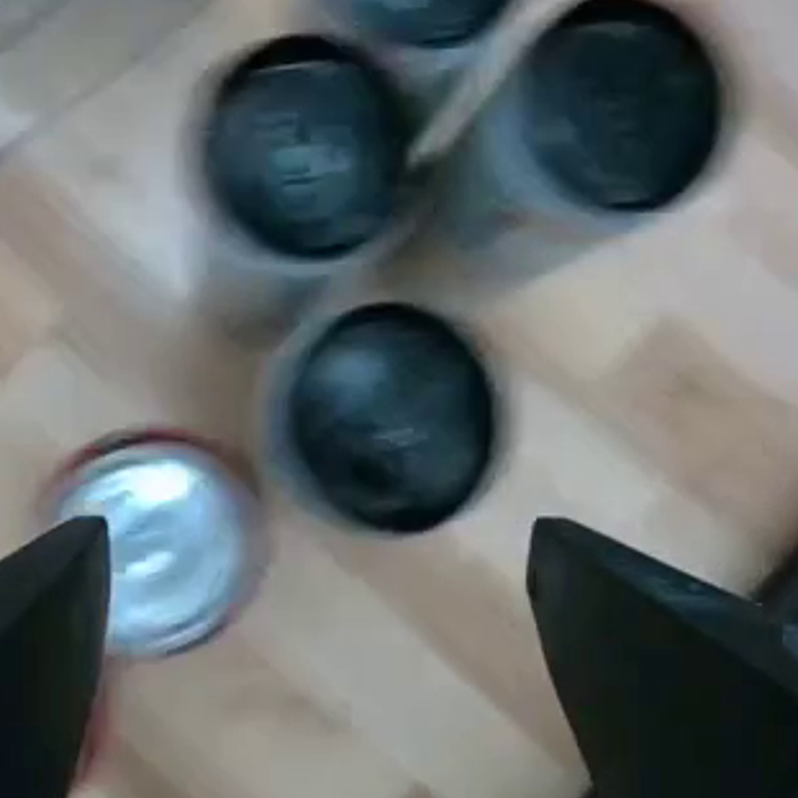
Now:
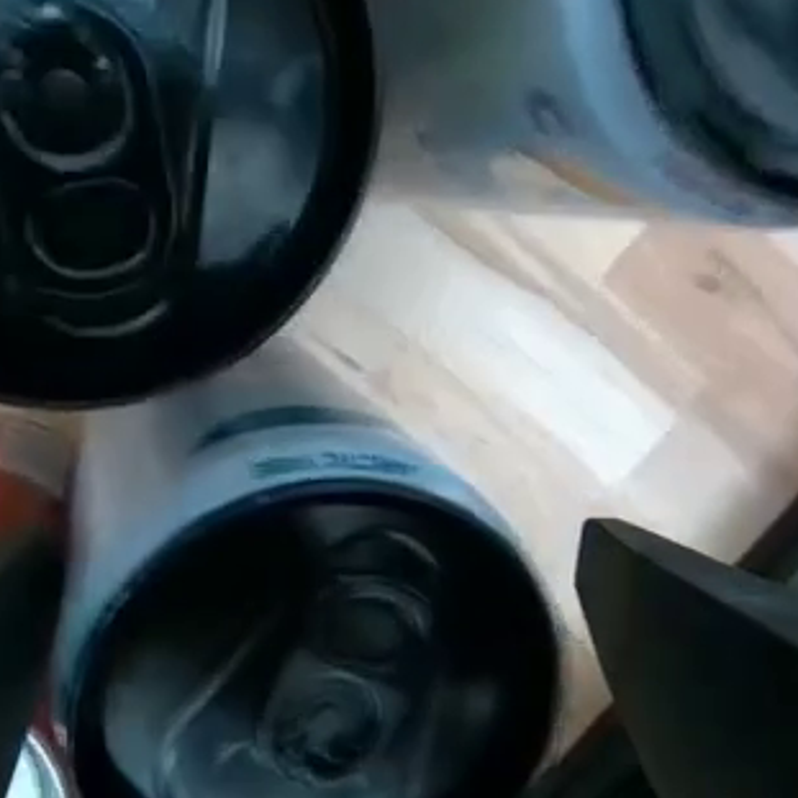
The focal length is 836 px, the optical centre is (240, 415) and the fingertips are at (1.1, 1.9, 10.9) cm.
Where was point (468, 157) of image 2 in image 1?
[484, 248]
